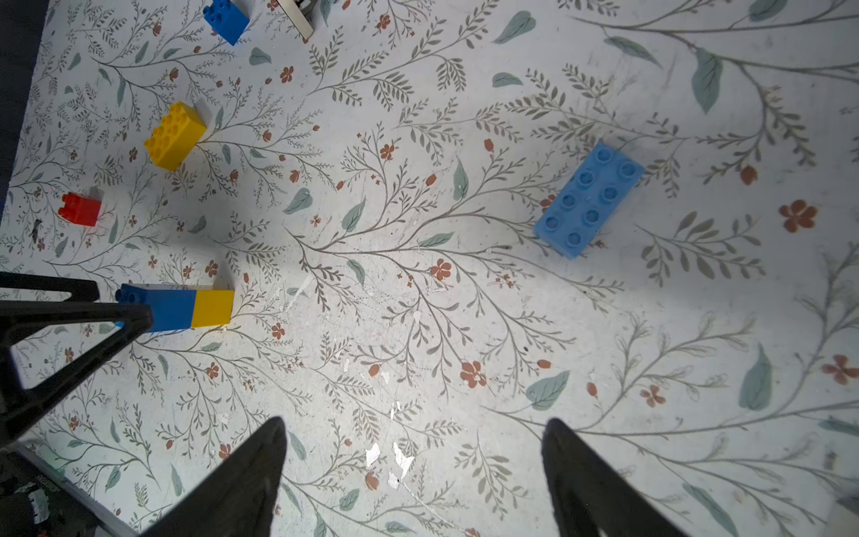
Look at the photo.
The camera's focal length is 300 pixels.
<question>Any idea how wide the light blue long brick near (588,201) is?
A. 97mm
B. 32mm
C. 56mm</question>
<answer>B.</answer>
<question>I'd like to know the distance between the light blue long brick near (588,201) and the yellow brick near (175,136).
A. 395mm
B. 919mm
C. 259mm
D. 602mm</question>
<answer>A.</answer>
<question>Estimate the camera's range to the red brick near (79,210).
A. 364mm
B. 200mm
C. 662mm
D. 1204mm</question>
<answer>A.</answer>
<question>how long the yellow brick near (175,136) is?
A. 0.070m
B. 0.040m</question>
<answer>A.</answer>
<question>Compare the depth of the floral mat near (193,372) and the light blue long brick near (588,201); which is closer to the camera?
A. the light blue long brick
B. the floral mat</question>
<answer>A.</answer>
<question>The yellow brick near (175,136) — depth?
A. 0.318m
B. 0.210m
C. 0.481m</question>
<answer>A.</answer>
